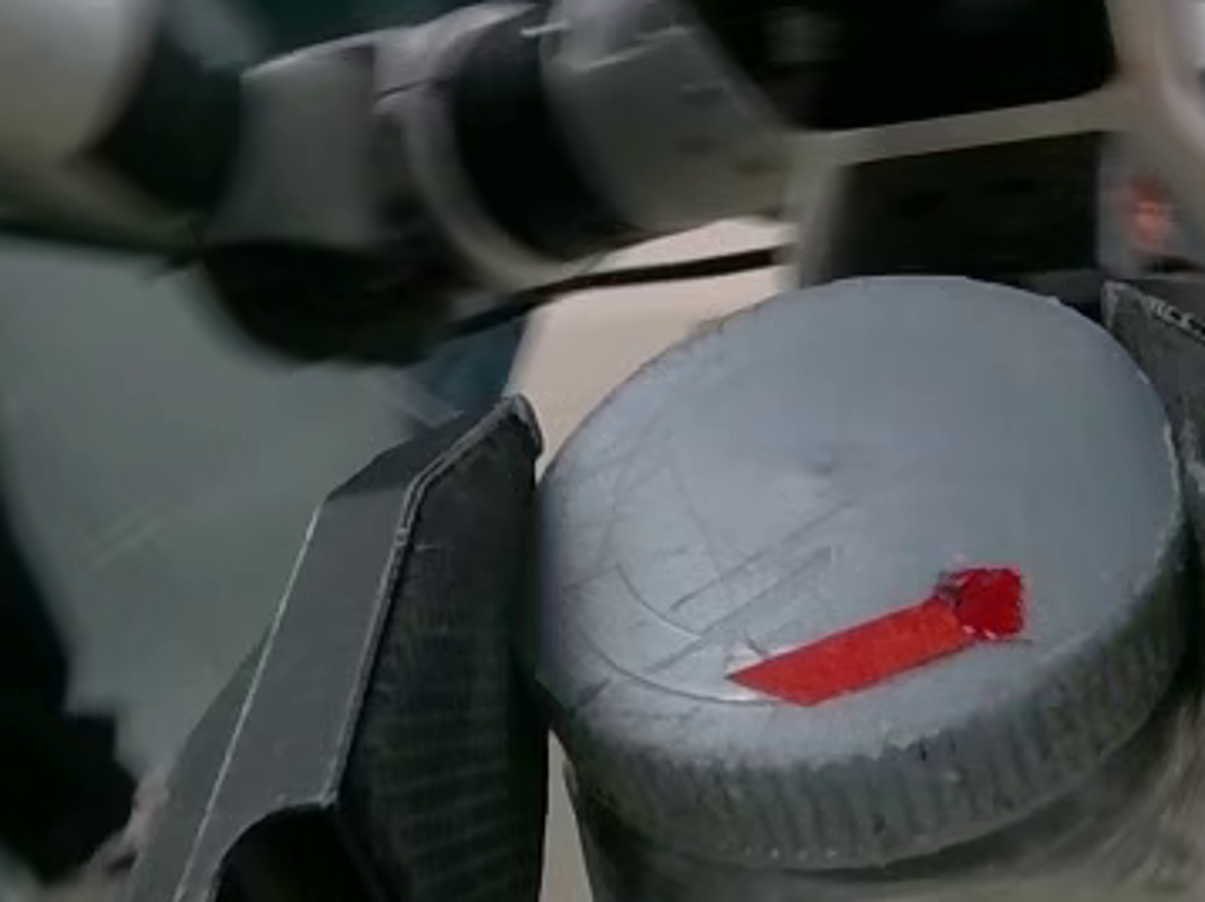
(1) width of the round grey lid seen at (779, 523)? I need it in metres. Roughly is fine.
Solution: 0.04 metres.
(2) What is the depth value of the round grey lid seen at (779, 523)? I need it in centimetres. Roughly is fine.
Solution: 9 centimetres.
